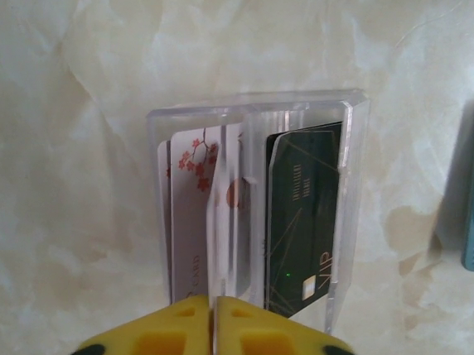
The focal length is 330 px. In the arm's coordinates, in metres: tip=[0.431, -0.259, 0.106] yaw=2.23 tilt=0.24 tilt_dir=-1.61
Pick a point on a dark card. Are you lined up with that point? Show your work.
Dark card: pixel (304, 215)
Going straight down, the gripper lands at: (231, 253)
Offset right in the picture: about 0.029 m
Offset up in the picture: about 0.011 m
Picture right, in the arm's axes = (cos(yaw), sin(yaw)) = (cos(2.23), sin(2.23)) = (-0.612, 0.790)
Picture up, in the arm's axes = (-sin(yaw), cos(yaw)) = (-0.790, -0.612)
Move = offset right * picture right + offset up * picture up = 0.029 * (-0.612, 0.790) + 0.011 * (-0.790, -0.612) = (-0.026, 0.016) m
New position = tip + move = (0.431, -0.259) + (-0.026, 0.016) = (0.405, -0.243) m
Length of the move = sqrt((-0.026)^2 + 0.016^2) = 0.031 m
Lined up (within 0.02 m)? 0.031 >= 0.02, so no
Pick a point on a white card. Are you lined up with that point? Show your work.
White card: pixel (192, 240)
Going straight down, the gripper lands at: (231, 253)
Offset right in the picture: about -0.012 m
Offset up in the picture: about 0.008 m
Picture right, in the arm's axes = (cos(yaw), sin(yaw)) = (cos(2.23), sin(2.23)) = (-0.612, 0.790)
Picture up, in the arm's axes = (-sin(yaw), cos(yaw)) = (-0.790, -0.612)
Move = offset right * picture right + offset up * picture up = -0.012 * (-0.612, 0.790) + 0.008 * (-0.790, -0.612) = (0.001, -0.014) m
New position = tip + move = (0.431, -0.259) + (0.001, -0.014) = (0.432, -0.273) m
Length of the move = sqrt(0.001^2 + (-0.014)^2) = 0.014 m
Lined up (within 0.02 m)? 0.014 < 0.02, so yes
